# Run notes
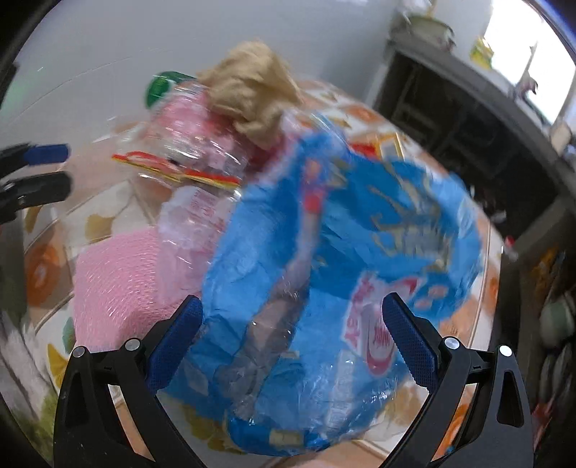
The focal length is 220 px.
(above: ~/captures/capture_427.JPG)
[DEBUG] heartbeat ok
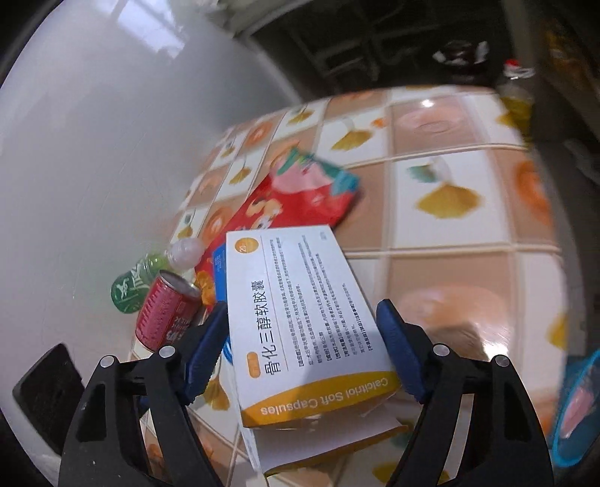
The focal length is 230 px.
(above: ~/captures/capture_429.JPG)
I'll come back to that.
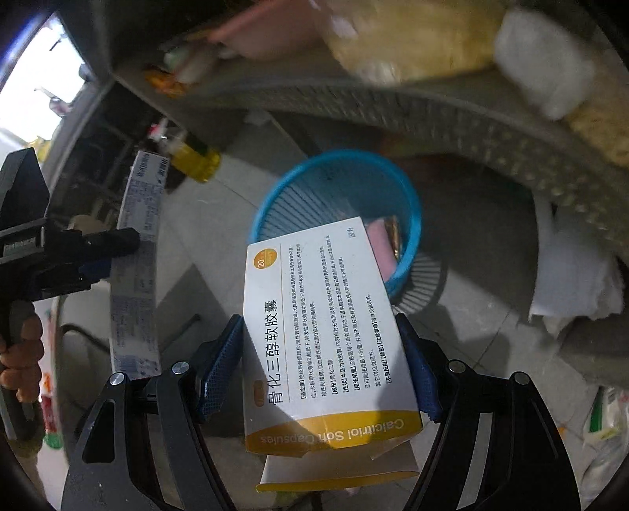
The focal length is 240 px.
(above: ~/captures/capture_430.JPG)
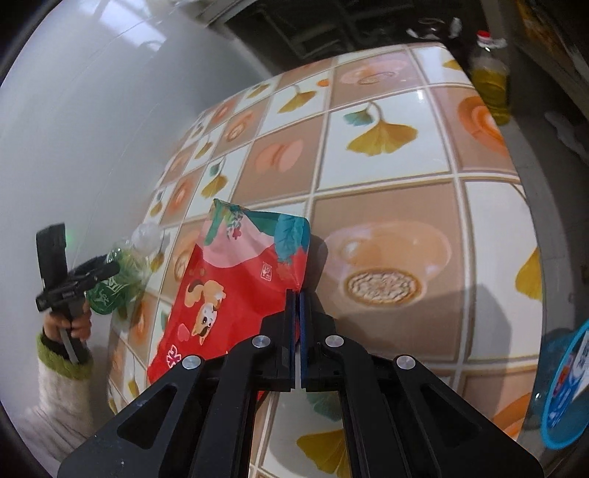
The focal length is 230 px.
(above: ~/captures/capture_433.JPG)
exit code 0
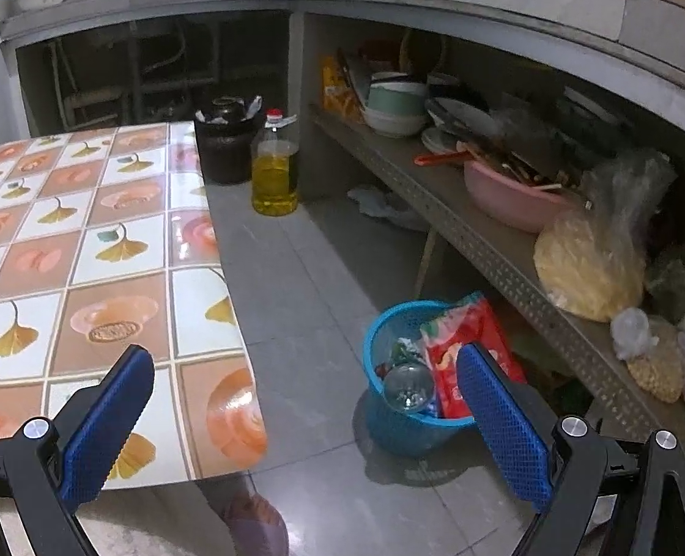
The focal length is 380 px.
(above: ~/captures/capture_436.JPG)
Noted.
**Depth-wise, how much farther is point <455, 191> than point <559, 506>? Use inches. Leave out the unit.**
24.8

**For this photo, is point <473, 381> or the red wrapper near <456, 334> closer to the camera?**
point <473, 381>

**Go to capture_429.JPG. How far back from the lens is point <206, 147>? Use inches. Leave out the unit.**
21.8

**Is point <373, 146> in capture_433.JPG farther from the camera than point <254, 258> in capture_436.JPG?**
no

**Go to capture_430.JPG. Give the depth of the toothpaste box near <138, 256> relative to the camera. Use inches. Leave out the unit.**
6.7

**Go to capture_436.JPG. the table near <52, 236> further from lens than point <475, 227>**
no

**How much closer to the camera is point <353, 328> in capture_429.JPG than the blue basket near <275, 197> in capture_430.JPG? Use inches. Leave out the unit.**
11.7

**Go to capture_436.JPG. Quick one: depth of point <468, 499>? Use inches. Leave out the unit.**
23.0

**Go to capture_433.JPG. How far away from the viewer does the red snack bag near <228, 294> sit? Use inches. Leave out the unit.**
5.9

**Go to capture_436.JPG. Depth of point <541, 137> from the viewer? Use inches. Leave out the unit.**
25.7

